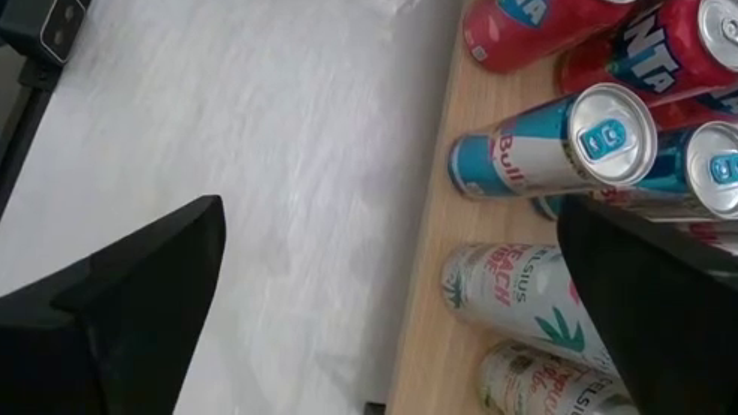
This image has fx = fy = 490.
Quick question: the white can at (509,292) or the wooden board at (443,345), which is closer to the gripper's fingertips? white can
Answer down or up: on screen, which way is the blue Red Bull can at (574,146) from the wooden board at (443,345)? up
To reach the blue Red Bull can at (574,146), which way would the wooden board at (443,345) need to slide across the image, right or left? right
